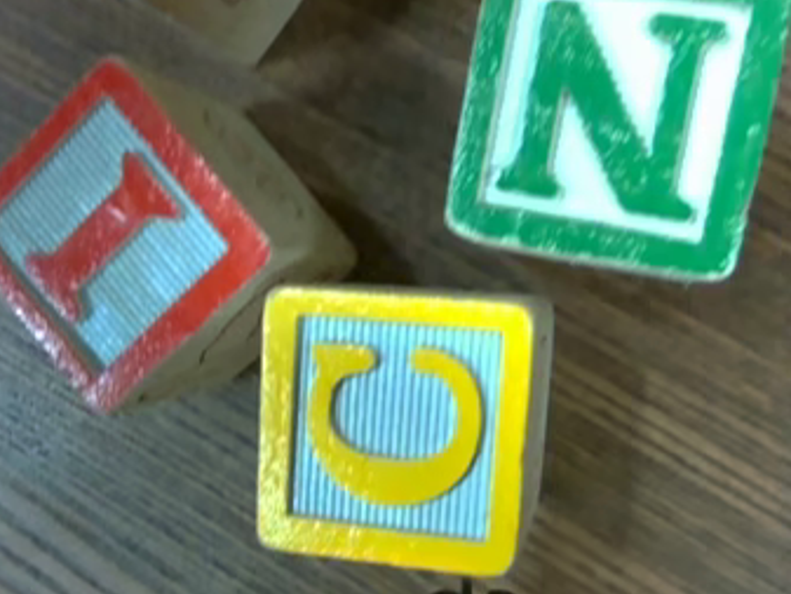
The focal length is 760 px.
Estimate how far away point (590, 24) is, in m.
0.074
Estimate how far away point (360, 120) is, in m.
0.109
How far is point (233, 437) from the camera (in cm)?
11.7
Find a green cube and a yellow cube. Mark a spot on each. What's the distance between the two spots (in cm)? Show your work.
Green cube: pixel (630, 36), depth ≈ 7.3 cm
Yellow cube: pixel (404, 372), depth ≈ 7.4 cm
Offset across the image ≈ 3.9 cm
Depth offset = 7.4 − 7.3 = 0.1 cm
Distance = √(offset across the image² + depth offset²) = √(3.9² + 0.1²) = 3.9 cm
